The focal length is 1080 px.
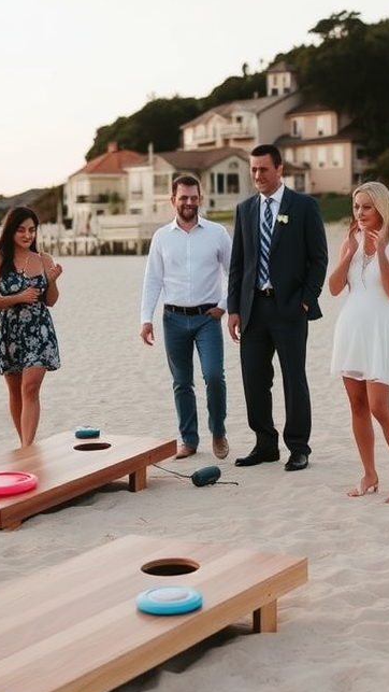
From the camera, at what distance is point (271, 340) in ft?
25.2

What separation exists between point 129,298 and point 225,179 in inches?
2002

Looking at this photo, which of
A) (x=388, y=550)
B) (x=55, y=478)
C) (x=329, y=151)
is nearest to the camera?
(x=388, y=550)

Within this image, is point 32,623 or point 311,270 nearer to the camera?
point 32,623

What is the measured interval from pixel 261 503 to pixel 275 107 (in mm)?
74432

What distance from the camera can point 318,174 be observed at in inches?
2922

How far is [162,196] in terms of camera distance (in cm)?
7861

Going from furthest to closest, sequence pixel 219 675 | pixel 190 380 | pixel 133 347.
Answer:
pixel 133 347 > pixel 190 380 > pixel 219 675

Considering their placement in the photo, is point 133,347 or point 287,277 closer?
point 287,277

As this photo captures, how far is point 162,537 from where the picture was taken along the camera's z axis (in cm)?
615

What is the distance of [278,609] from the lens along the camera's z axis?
16.0 feet

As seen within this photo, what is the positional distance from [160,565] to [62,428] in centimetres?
486

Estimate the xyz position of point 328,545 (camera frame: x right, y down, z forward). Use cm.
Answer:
(72, 106, 582)

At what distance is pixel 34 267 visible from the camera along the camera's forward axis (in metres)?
7.65

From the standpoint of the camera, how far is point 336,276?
262 inches

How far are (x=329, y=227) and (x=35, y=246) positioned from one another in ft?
142

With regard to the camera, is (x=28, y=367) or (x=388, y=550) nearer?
(x=388, y=550)

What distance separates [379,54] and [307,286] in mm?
69099

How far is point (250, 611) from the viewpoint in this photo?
444 centimetres

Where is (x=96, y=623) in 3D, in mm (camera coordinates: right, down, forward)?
(-370, 1043, 4092)

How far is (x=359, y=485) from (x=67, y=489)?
188 cm

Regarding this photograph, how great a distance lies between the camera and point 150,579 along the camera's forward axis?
15.2ft

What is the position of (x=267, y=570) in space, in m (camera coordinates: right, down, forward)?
(0.31, 0.95, 4.60)
